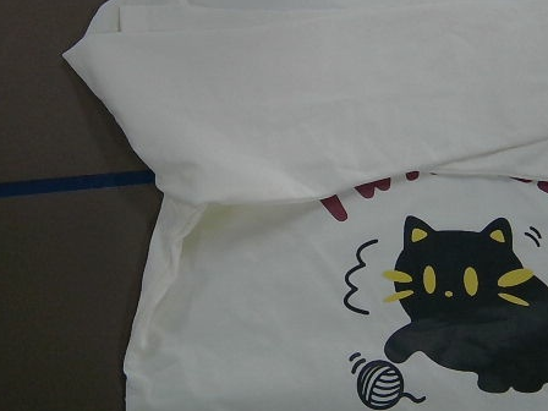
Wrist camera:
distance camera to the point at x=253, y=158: 40.5 centimeters.
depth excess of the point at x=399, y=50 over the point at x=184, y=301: 6.2 centimeters.
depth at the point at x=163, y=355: 37.2 centimeters.
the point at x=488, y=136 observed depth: 43.0 centimeters.
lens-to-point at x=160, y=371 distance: 37.0 centimeters.
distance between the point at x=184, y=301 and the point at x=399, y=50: 25.3 centimeters.
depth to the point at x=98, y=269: 38.5 centimeters.
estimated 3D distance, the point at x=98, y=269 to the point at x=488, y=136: 30.1 centimeters.
